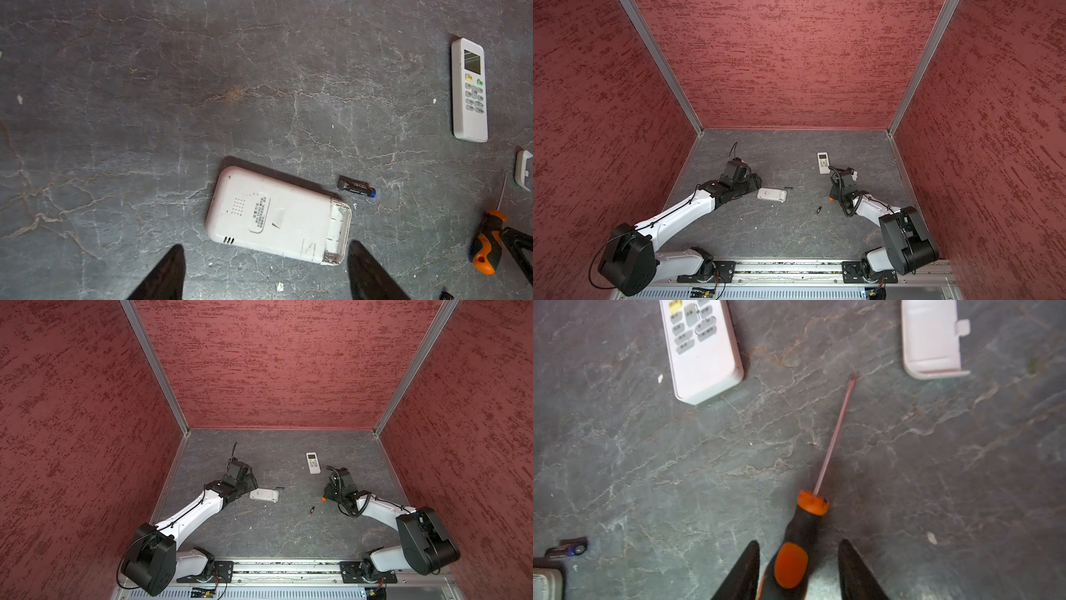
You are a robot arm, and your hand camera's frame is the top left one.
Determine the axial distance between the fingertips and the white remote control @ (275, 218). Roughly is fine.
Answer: Projected onto the approach axis, the distance from the fingertips to the white remote control @ (275, 218) comes to 8cm.
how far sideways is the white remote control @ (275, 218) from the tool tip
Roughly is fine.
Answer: The lateral offset of the white remote control @ (275, 218) from the gripper fingertips is 1cm right.
